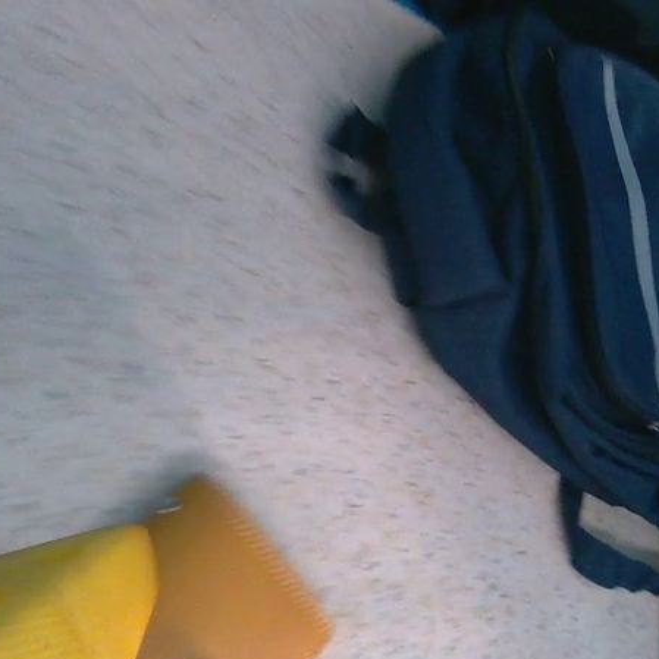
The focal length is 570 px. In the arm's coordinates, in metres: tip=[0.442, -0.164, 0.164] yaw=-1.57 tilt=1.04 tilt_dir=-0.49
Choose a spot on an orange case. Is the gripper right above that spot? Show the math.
Orange case: at (232, 602)
Going straight down, the gripper lands at: (177, 571)
Offset right in the image ≈ 0.020 m
Offset up in the image ≈ -0.010 m
Image right, in the arm's axes = (cos(yaw), sin(yaw)) = (cos(-1.57), sin(-1.57)) = (0.001, -1.000)
Image up, in the arm's axes = (-sin(yaw), cos(yaw)) = (1.000, 0.001)
Move = offset right × image right + offset up × image up = 0.020 × (0.001, -1.000) + (-0.010) × (1.000, 0.001) = (-0.010, -0.020) m
Goal = tip + move = (0.442, -0.164) + (-0.010, -0.020) = (0.432, -0.184) m
Length of the move = √((-0.010)² + (-0.020)²) = 0.022 m
Lined up (within 0.02 m)? 0.022 ≥ 0.02, so no
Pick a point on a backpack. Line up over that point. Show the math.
Backpack: at (612, 250)
Going straight down, the gripper lands at: (177, 571)
Offset right in the image ≈ 0.196 m
Offset up in the image ≈ 0.170 m
Image right, in the arm's axes = (cos(yaw), sin(yaw)) = (cos(-1.57), sin(-1.57)) = (0.001, -1.000)
Image up, in the arm's axes = (-sin(yaw), cos(yaw)) = (1.000, 0.001)
Move = offset right × image right + offset up × image up = 0.196 × (0.001, -1.000) + 0.170 × (1.000, 0.001) = (0.170, -0.196) m
Goal = tip + move = (0.442, -0.164) + (0.170, -0.196) = (0.612, -0.360) m
Length of the move = √(0.170² + (-0.196)²) = 0.259 m
Lined up already (within 0.02 m)? 0.259 ≥ 0.02, so no
